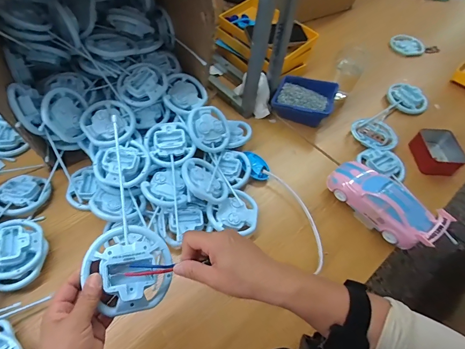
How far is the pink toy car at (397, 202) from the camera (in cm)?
57.3
